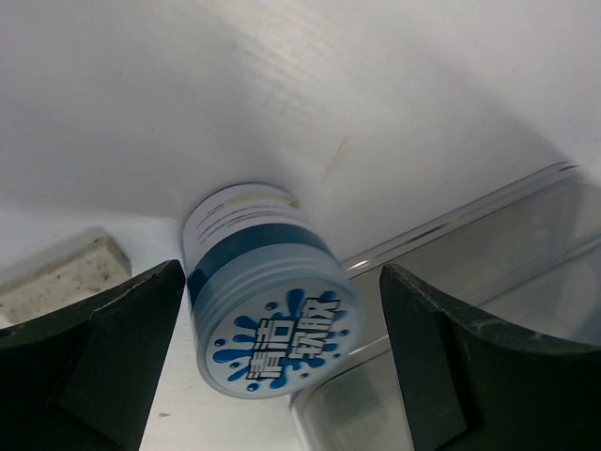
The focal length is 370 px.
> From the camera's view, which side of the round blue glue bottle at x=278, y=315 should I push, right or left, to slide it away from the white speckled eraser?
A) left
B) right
A)
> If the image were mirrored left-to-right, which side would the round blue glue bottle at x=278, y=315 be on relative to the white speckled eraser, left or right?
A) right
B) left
B)
